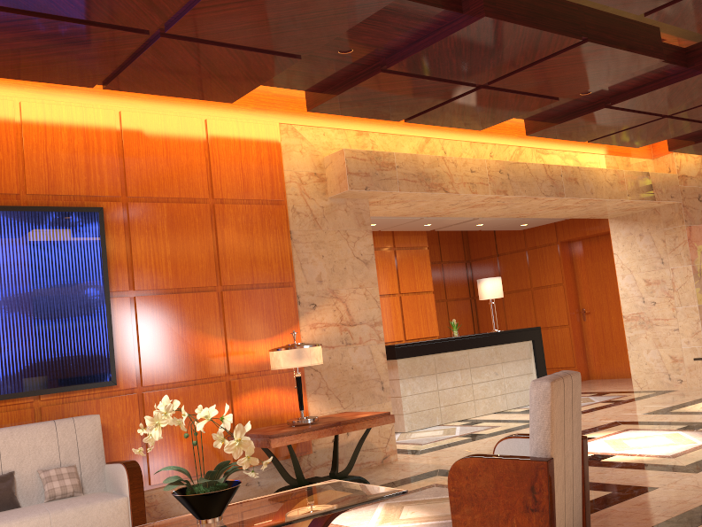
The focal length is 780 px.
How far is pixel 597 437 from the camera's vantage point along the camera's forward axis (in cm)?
795

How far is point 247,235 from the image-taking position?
737cm

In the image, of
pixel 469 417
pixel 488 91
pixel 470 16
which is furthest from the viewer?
pixel 469 417

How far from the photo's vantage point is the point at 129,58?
17.5 ft

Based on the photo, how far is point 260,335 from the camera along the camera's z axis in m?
7.30

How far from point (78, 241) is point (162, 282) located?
780mm

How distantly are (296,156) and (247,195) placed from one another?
2.47ft

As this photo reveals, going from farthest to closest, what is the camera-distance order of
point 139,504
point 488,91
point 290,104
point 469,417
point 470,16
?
1. point 469,417
2. point 290,104
3. point 488,91
4. point 139,504
5. point 470,16

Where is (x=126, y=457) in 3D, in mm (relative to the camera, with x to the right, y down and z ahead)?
(-1800, 1555, 6422)

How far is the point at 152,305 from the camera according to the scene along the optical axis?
673cm

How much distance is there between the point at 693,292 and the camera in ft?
37.1

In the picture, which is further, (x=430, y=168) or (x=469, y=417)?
(x=469, y=417)

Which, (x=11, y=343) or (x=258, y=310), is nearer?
(x=11, y=343)

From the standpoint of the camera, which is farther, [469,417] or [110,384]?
[469,417]

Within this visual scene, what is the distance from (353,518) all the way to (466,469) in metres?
1.86

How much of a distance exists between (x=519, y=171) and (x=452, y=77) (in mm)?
3266

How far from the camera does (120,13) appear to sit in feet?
15.0

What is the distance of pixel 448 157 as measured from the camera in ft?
28.4

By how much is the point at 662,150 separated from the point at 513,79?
240 inches

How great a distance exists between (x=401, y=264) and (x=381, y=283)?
1.94 ft

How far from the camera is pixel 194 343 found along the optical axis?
22.7ft

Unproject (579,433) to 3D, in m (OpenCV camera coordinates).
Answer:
(1.27, 0.95, 4.33)

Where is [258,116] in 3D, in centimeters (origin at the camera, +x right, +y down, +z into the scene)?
(-90, -143, 765)
